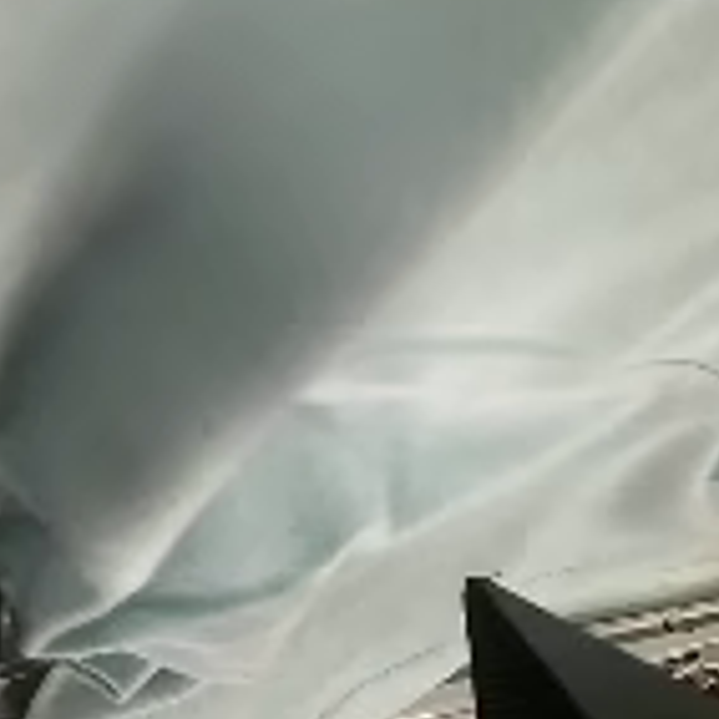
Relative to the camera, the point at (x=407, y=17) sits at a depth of thirteen centimetres.
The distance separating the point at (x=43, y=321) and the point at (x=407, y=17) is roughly six centimetres.
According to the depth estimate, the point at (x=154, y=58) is twelve centimetres from the camera.
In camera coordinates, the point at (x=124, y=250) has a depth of fourteen centimetres.
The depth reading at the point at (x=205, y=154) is thirteen centimetres.
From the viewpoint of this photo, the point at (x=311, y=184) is fourteen centimetres away.
